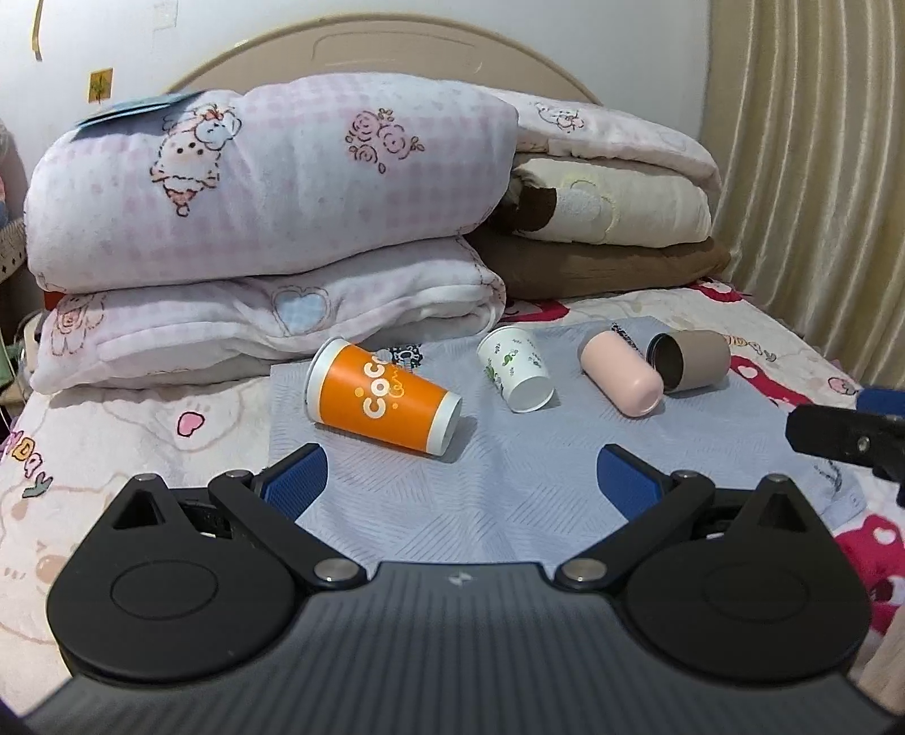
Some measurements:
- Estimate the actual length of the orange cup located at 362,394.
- 14.4 centimetres
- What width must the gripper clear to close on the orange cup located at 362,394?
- 7.1 centimetres
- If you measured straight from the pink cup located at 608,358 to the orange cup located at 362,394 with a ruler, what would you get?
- 28.3 centimetres
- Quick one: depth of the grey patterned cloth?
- 35.7 centimetres
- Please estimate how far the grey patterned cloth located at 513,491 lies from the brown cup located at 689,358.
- 27.9 centimetres
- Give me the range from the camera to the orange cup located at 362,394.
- 36.7 centimetres
